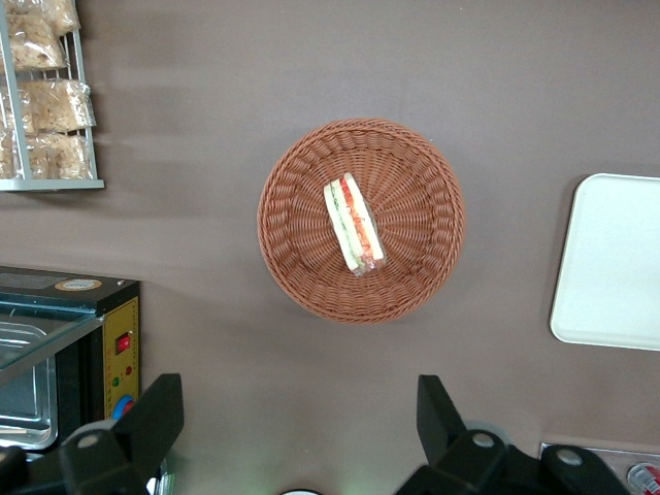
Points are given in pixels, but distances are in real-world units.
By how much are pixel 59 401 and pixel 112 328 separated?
0.386 ft

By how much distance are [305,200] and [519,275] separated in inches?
13.92

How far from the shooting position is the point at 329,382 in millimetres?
676

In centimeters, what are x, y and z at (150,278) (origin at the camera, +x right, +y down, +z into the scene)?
(-30.2, 4.3, 65.8)

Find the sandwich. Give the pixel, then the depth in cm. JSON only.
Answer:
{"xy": [355, 224], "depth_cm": 52.6}

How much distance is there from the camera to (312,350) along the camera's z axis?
26.25 inches

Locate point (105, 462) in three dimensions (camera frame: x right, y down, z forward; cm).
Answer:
(-5.5, 5.1, 9.7)

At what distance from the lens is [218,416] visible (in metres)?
0.699

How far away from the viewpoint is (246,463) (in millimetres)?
713

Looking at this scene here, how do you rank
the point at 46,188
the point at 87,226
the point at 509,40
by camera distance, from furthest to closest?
the point at 87,226
the point at 509,40
the point at 46,188

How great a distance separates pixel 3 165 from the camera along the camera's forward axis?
0.549 meters

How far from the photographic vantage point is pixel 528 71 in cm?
57.0

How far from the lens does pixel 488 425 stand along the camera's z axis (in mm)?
661

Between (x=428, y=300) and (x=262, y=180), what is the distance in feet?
1.058

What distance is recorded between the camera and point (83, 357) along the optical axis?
1.779 feet

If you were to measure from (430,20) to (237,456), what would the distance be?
30.48 inches

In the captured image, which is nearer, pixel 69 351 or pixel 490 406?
pixel 69 351
